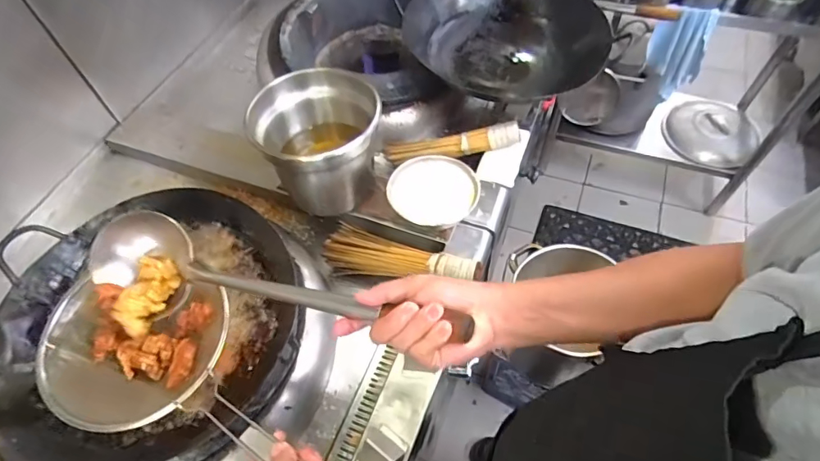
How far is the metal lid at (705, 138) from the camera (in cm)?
159.4
